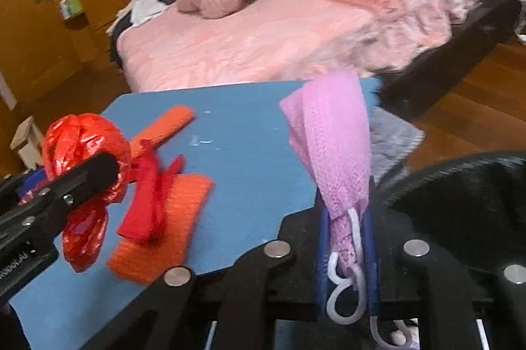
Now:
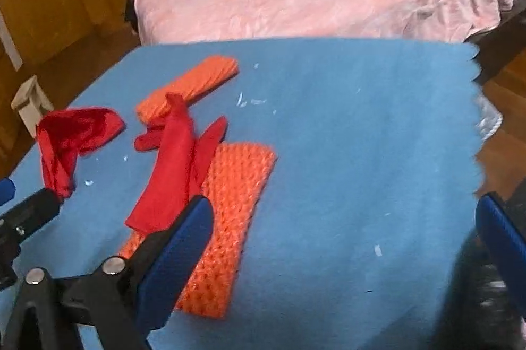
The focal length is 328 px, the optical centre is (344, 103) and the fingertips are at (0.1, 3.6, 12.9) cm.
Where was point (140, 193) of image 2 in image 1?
[125, 212]
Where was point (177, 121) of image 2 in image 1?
[147, 161]
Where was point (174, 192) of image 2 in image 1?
[146, 210]
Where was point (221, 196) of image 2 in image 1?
[174, 212]
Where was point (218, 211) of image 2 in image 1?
[173, 223]
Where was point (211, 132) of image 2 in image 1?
[172, 167]
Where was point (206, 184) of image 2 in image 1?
[166, 204]
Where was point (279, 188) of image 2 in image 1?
[215, 206]
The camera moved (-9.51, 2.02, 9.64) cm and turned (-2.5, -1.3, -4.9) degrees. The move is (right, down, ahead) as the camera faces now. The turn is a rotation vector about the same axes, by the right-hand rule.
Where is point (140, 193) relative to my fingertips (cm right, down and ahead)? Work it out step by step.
Same point in image 1: (125, 212)
Lens distortion: too large to triangulate
Depth: about 24.6 cm
Right of the camera: about -18.6 cm
Down from the camera: about 8.2 cm
From the fingertips = (right, down, depth) - fingertips = (-18.6, 8.2, 24.6) - (0.1, 3.6, 12.9) = (-18.7, 4.6, 11.7) cm
If I closed now, would that point be between the fingertips? no
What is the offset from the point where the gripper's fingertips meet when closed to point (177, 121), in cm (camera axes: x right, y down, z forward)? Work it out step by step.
Same point in image 1: (147, 161)
Lens distortion: too large to triangulate
Depth: about 25.6 cm
Right of the camera: about -14.5 cm
Down from the camera: about 1.6 cm
From the fingertips = (right, down, depth) - fingertips = (-14.5, 1.6, 25.6) - (0.1, 3.6, 12.9) = (-14.6, -2.0, 12.7) cm
If I closed now, would that point be between the fingertips? no
